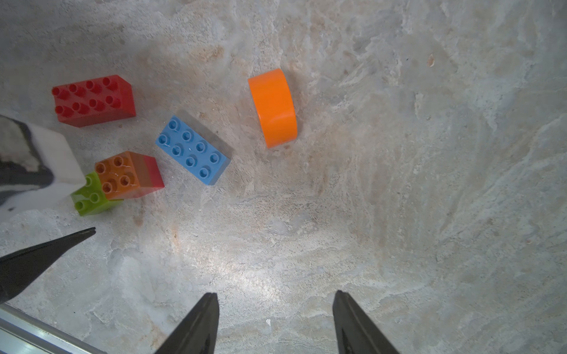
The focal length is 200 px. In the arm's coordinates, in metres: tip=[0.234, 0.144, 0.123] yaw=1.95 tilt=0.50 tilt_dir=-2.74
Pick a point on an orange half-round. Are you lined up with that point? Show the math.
Orange half-round: pixel (268, 85)
Going straight down, the gripper lands at: (277, 243)
Offset right in the image: about -0.008 m
Offset up in the image: about 0.136 m
Image right, in the arm's axes = (cos(yaw), sin(yaw)) = (cos(1.95), sin(1.95)) = (-0.370, 0.929)
Image up, in the arm's axes = (-sin(yaw), cos(yaw)) = (-0.929, -0.370)
Move = offset right * image right + offset up * image up = -0.008 * (-0.370, 0.929) + 0.136 * (-0.929, -0.370) = (-0.123, -0.058) m
New position = tip + move = (0.234, 0.144) + (-0.123, -0.058) = (0.111, 0.086) m
Length of the move = sqrt((-0.123)^2 + (-0.058)^2) = 0.136 m
Lined up (within 0.02 m)? 0.136 >= 0.02, so no
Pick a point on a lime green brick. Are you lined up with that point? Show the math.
Lime green brick: pixel (91, 202)
Going straight down, the gripper lands at: (277, 243)
Offset right in the image: about -0.178 m
Offset up in the image: about 0.041 m
Image right, in the arm's axes = (cos(yaw), sin(yaw)) = (cos(1.95), sin(1.95)) = (-0.370, 0.929)
Image up, in the arm's axes = (-sin(yaw), cos(yaw)) = (-0.929, -0.370)
Move = offset right * image right + offset up * image up = -0.178 * (-0.370, 0.929) + 0.041 * (-0.929, -0.370) = (0.028, -0.181) m
New position = tip + move = (0.234, 0.144) + (0.028, -0.181) = (0.262, -0.037) m
Length of the move = sqrt(0.028^2 + (-0.181)^2) = 0.183 m
Lined up (within 0.02 m)? 0.183 >= 0.02, so no
